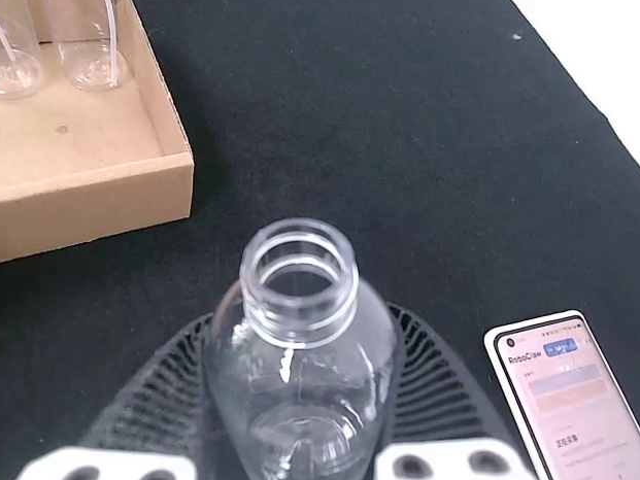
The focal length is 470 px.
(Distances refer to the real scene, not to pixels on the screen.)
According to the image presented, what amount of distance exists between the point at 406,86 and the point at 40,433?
299 millimetres

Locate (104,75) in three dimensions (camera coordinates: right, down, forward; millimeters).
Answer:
(-129, -98, 279)

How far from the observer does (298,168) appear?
288 millimetres

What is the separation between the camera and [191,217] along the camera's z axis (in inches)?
10.15

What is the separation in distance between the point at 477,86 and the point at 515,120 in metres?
0.04

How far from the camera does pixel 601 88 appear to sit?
399 mm

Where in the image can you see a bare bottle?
[300,295]

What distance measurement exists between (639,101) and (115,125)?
40.1 cm

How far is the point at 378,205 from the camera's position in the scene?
0.954ft

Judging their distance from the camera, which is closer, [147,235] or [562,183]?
[147,235]

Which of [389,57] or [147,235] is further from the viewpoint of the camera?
[389,57]

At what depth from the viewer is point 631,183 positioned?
35.1 cm

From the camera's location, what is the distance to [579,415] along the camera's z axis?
0.26 m

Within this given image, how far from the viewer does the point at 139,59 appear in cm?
25.4

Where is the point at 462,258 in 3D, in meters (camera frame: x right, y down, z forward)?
(0.088, 0.011, 0.290)

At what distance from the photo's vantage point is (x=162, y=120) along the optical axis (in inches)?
9.65

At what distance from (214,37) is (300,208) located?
0.446 ft
